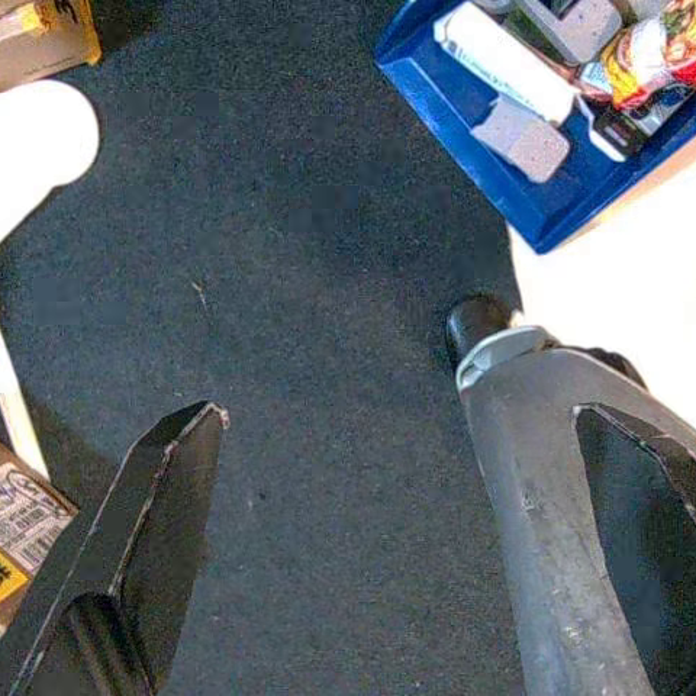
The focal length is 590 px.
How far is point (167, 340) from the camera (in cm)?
68.2
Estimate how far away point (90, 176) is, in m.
0.66
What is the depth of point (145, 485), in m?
0.08
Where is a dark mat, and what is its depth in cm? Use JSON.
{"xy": [284, 292], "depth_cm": 65.0}
